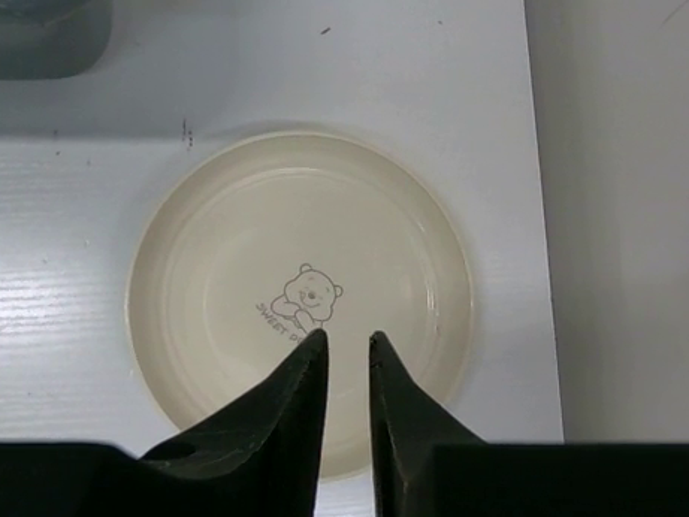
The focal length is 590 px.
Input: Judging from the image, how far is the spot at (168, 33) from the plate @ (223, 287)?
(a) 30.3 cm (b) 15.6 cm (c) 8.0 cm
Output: (b)
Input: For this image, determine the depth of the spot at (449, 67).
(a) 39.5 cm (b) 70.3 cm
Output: (a)
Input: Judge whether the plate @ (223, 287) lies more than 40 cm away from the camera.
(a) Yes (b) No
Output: (b)
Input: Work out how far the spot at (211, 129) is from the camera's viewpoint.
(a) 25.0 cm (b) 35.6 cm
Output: (b)
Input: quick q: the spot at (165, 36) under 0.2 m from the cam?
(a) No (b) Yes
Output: (a)
